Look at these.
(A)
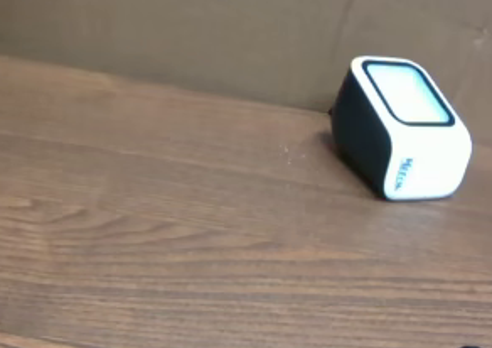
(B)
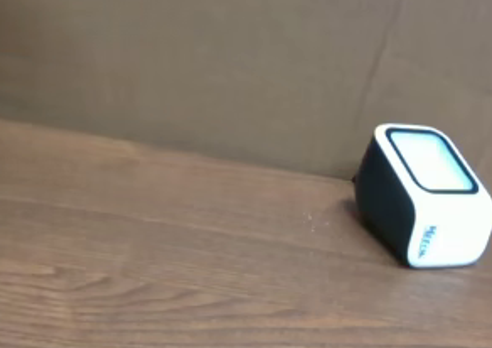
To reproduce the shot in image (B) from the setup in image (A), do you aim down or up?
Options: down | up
up
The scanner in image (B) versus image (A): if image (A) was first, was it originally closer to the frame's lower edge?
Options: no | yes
no
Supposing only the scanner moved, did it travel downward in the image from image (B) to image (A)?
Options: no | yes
no
